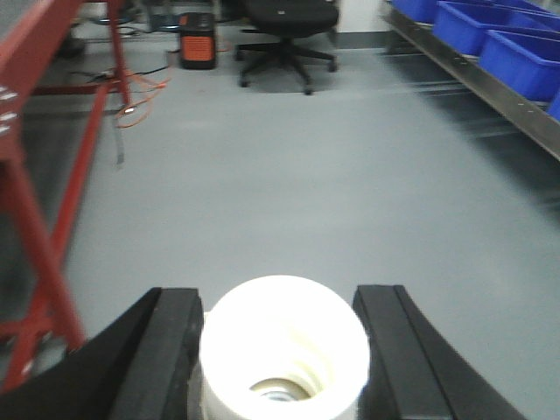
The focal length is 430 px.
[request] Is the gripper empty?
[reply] No, there is a round white object between its black fingers.
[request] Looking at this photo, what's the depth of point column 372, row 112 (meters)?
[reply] approx. 2.34 meters
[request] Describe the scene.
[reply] The view looks out over a smooth grey surface, with a red metal frame on the left and blue bins along the right. A black office chair base and a black and orange device are at the back. In the foreground, two black gripper fingers are on either side of a white, rounded object.
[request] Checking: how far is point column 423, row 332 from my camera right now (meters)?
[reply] approx. 0.09 meters
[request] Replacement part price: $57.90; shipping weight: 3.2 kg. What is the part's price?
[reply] $57.90
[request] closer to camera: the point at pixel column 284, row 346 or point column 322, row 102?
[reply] the point at pixel column 284, row 346
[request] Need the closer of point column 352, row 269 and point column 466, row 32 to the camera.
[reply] point column 352, row 269
